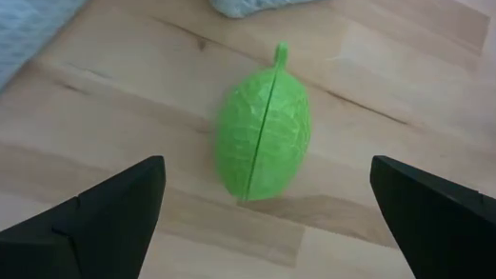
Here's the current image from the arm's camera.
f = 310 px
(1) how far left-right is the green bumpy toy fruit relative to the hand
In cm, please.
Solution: left by 0.4 cm
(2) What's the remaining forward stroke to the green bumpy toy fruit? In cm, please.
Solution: 3.5 cm
